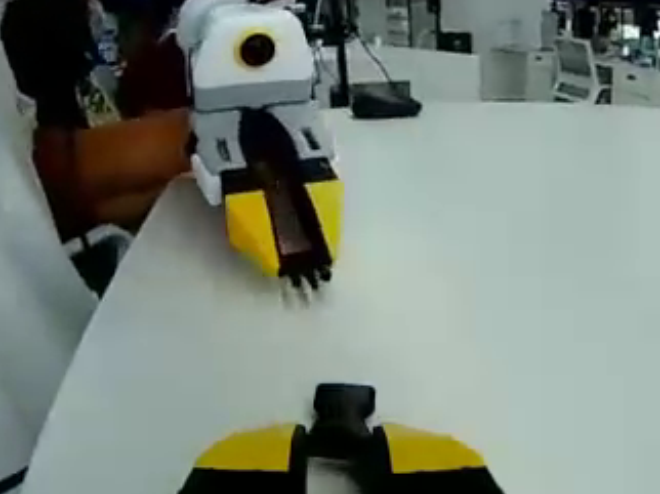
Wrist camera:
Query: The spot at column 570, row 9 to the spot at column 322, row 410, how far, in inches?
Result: 247.9 in
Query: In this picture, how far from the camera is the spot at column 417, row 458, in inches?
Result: 3.5 in
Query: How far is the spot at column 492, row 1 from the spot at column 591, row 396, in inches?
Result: 195.0 in
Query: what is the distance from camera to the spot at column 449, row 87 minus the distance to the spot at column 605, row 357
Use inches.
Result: 73.8 in
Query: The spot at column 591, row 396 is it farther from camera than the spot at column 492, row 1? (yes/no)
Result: no
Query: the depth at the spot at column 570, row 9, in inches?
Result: 175.3 in
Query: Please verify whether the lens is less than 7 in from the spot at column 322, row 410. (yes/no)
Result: yes
